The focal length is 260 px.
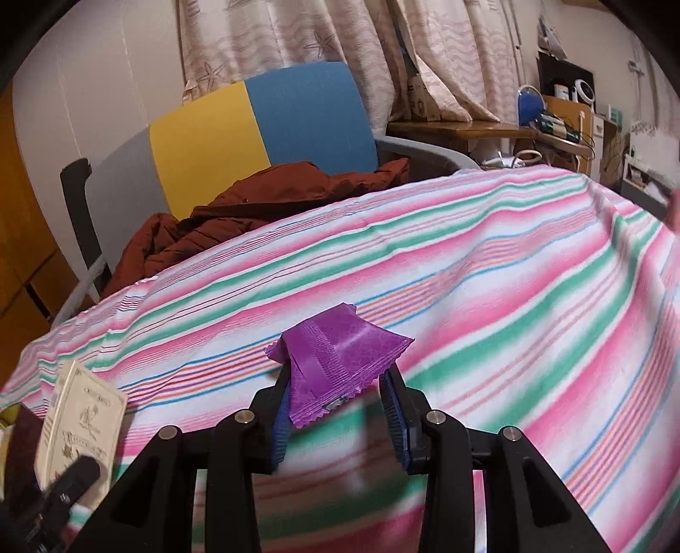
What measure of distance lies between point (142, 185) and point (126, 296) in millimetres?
633

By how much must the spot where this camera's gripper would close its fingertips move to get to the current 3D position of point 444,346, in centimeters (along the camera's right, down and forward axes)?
(6.3, -0.7, 1.7)

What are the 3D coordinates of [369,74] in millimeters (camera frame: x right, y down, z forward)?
(122, -879, 744)

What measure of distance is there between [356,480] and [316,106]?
941 millimetres

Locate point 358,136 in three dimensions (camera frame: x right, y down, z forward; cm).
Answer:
(7.0, -55.4, 77.8)

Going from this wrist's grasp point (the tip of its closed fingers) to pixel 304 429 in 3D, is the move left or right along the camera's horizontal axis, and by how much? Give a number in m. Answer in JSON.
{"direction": "left", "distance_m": 0.020}

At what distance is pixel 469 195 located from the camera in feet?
0.987

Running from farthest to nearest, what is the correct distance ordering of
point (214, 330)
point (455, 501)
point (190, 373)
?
1. point (214, 330)
2. point (190, 373)
3. point (455, 501)

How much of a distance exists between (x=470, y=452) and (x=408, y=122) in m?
1.193

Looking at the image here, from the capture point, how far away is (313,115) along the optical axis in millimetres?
710

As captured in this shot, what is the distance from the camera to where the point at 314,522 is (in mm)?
87

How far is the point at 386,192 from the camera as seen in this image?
1.151ft

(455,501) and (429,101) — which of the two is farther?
(429,101)

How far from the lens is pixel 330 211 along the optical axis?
331 mm

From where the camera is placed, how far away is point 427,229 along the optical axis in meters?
0.255

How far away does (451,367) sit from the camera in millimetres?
136

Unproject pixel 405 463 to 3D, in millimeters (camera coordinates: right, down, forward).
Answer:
(20, 49, 64)

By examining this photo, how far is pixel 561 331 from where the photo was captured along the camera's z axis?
0.424 feet

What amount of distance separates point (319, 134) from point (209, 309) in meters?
0.760

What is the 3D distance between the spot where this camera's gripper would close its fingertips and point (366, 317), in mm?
61

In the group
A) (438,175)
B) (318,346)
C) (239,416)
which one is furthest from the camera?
(438,175)

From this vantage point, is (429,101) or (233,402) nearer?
(233,402)

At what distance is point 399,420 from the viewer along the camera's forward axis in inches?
2.99

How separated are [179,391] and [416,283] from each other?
199 mm

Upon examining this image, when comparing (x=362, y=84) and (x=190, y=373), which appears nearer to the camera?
(x=190, y=373)

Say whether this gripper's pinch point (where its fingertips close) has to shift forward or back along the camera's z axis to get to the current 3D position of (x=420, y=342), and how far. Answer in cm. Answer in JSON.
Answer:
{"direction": "forward", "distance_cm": 2.5}

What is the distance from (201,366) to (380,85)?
1.133m
